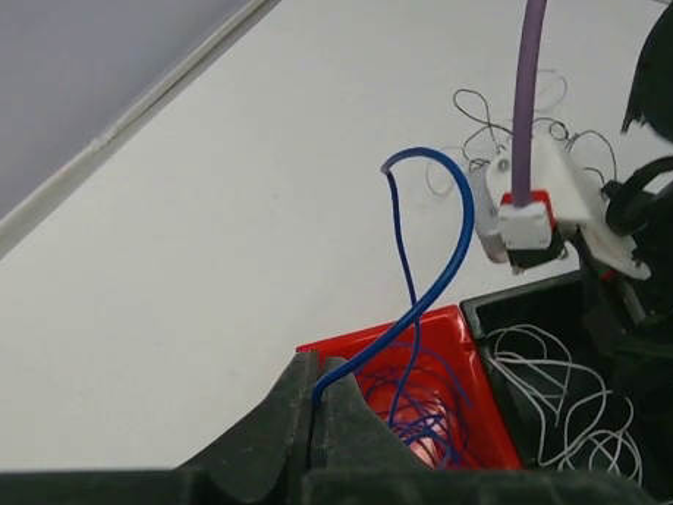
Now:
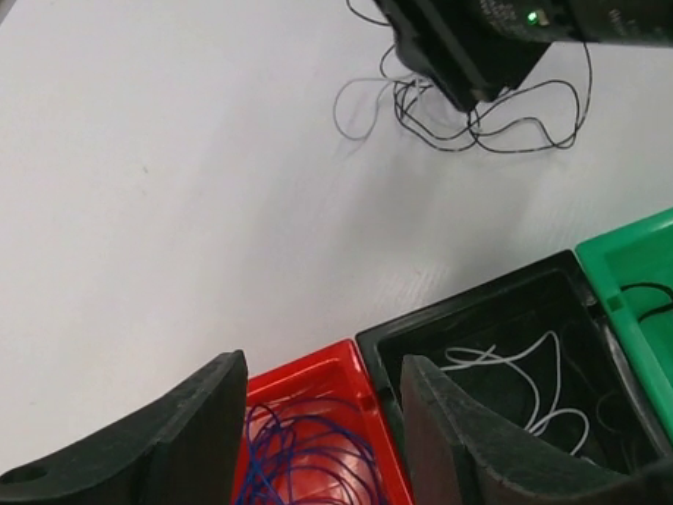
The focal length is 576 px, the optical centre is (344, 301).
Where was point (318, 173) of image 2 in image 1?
[409, 213]
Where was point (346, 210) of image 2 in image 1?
[427, 240]
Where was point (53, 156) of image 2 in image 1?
[208, 176]
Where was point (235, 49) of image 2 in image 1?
[356, 124]
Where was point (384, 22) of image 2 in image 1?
[470, 120]
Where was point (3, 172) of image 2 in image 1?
[168, 183]
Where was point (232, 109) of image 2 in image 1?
[349, 162]
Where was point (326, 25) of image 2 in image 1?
[426, 117]
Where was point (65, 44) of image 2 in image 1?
[230, 105]
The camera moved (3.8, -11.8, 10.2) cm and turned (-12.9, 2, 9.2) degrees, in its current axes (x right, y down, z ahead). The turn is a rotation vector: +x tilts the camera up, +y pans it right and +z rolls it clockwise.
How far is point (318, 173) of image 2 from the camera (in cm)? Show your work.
In image 1: (409, 213)
Lens distortion: small
Without the rotation = (409, 213) rotated by (12.9, -2, -9.2) degrees = (366, 66)
Shift in y = 66 - 173 = -107 px
Pixels from centre = 66 - 301 = -235 px
Depth = (focal length × move down - pixels from centre × move ahead) / shift = (576 × (-11.8) - (-235) × 10.2) / (-107) = (-6796.8 - (-2397)) / (-107) = -4399.8 / (-107) = 41.1 cm
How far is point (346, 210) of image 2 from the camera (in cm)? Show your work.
In image 1: (427, 240)
Lens distortion: small
Without the rotation = (427, 240) rotated by (12.9, -2, -9.2) degrees = (388, 93)
Shift in y = 93 - 210 = -117 px
Pixels from centre = 93 - 301 = -208 px
Depth = (focal length × move down - pixels from centre × move ahead) / shift = (576 × (-11.8) - (-208) × 10.2) / (-117) = (-6796.8 - (-2121.6)) / (-117) = -4675.2 / (-117) = 40.0 cm
